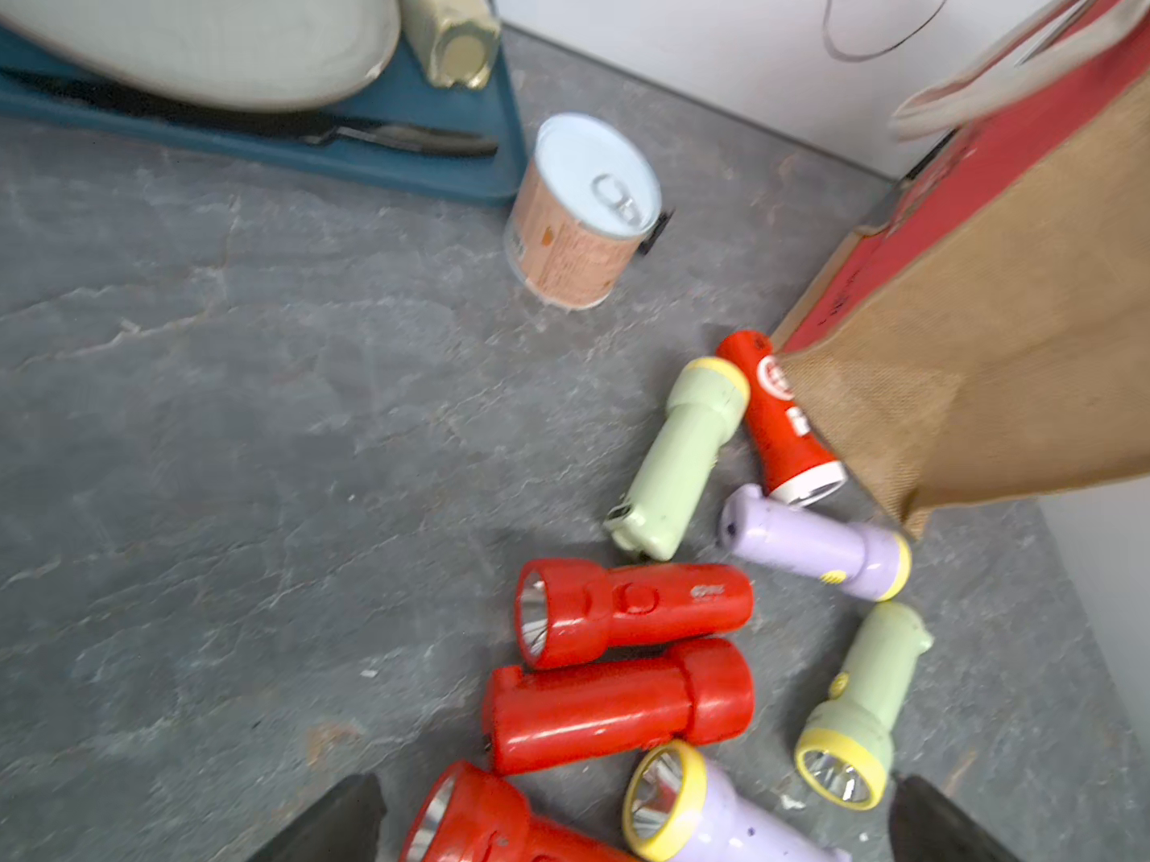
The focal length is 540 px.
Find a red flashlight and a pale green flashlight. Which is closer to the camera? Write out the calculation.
Red flashlight: pixel (589, 608), depth: about 22.9 cm
Pale green flashlight: pixel (846, 736), depth: about 27.7 cm
Compare the depths: 22.9 < 27.7
Closer: red flashlight
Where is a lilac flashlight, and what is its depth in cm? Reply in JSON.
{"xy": [697, 830], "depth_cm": 22.1}
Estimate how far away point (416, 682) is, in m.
0.229
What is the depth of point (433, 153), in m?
0.319
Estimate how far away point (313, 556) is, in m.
0.226
